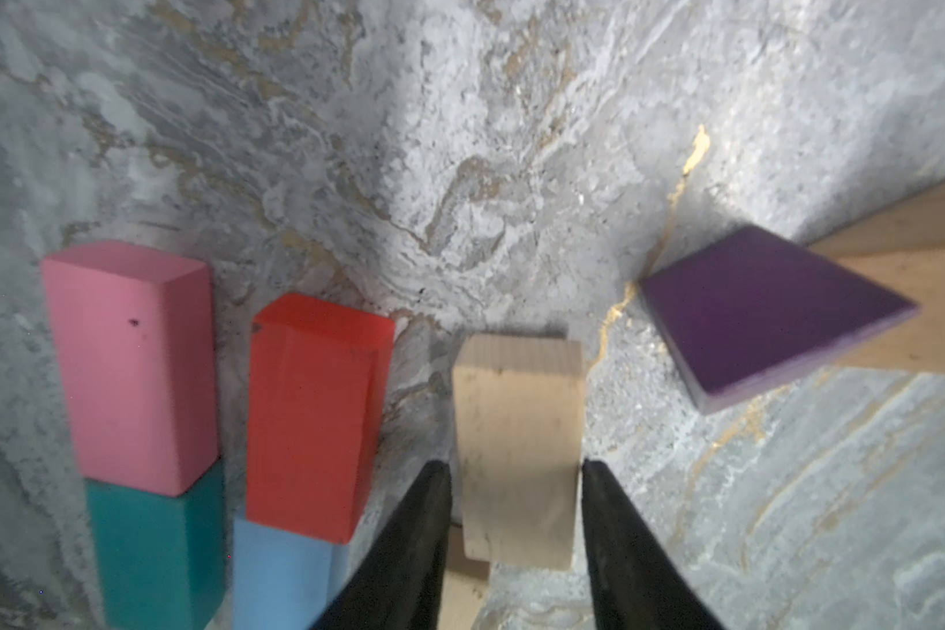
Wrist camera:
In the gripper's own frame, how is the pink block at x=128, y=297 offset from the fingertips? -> 87 millimetres to the left / 43 millimetres up / 12 millimetres forward.
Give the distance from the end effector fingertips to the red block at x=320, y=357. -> About 55 millimetres.
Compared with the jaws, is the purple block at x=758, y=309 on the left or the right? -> Right.
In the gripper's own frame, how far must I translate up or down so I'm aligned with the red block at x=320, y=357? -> 31 millimetres up.
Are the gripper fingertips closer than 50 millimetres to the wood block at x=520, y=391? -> Yes.
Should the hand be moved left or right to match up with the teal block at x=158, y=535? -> Left.
